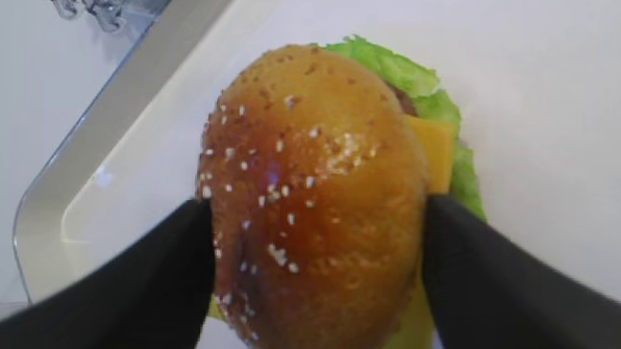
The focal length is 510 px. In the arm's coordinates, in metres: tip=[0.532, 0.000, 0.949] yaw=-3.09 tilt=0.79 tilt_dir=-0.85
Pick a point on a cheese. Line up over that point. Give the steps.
Cheese: at (411, 346)
Spot straight below the gripper: (315, 252)
Gap right in the image ≈ 0.007 m
Gap up in the image ≈ -0.026 m
Image right, in the arm's axes = (cos(yaw), sin(yaw)) = (cos(-3.09), sin(-3.09)) = (-0.999, -0.052)
Image up, in the arm's axes = (-sin(yaw), cos(yaw)) = (0.052, -0.999)
Move = gap right × image right + gap up × image up = 0.007 × (-0.999, -0.052) + (-0.026) × (0.052, -0.999) = (-0.008, 0.026) m
Goal = tip + move = (0.532, 0.000) + (-0.008, 0.026) = (0.524, 0.026) m
Length of the move = √((-0.008)² + 0.026²) = 0.027 m
Lined up before the move (within 0.02 m)? 0.027 ≥ 0.02, so no
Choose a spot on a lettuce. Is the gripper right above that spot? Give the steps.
Lettuce: at (421, 86)
Spot straight below the gripper: (315, 252)
Gap right in the image ≈ 0.010 m
Gap up in the image ≈ 0.055 m
Image right, in the arm's axes = (cos(yaw), sin(yaw)) = (cos(-3.09), sin(-3.09)) = (-0.999, -0.052)
Image up, in the arm's axes = (-sin(yaw), cos(yaw)) = (0.052, -0.999)
Move = gap right × image right + gap up × image up = 0.010 × (-0.999, -0.052) + 0.055 × (0.052, -0.999) = (-0.007, -0.055) m
Goal = tip + move = (0.532, 0.000) + (-0.007, -0.055) = (0.525, -0.055) m
Length of the move = √((-0.007)² + (-0.055)²) = 0.055 m
Lined up (within 0.02 m)? 0.055 ≥ 0.02, so no
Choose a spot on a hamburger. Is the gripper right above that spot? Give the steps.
Hamburger: at (314, 210)
Spot straight below the gripper: (315, 252)
Gap right in the image ≈ 0.008 m
Gap up in the image ≈ 0.010 m
Image right, in the arm's axes = (cos(yaw), sin(yaw)) = (cos(-3.09), sin(-3.09)) = (-0.999, -0.052)
Image up, in the arm's axes = (-sin(yaw), cos(yaw)) = (0.052, -0.999)
Move = gap right × image right + gap up × image up = 0.008 × (-0.999, -0.052) + 0.010 × (0.052, -0.999) = (-0.007, -0.010) m
Goal = tip + move = (0.532, 0.000) + (-0.007, -0.010) = (0.525, -0.010) m
Length of the move = √((-0.007)² + (-0.010)²) = 0.012 m
Lined up (within 0.02 m)? 0.012 < 0.02, so yes
